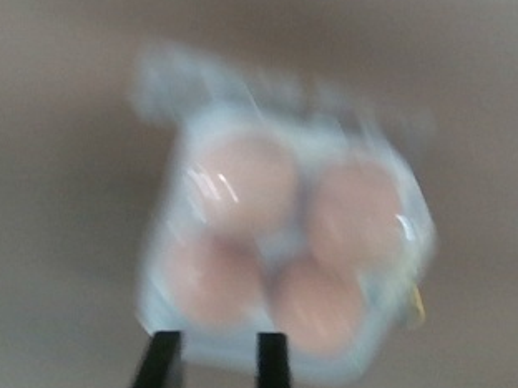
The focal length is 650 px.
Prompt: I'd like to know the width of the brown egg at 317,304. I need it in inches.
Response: Something like 1.5 inches.

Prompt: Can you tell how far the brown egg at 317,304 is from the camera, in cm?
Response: That's 26.8 centimetres.

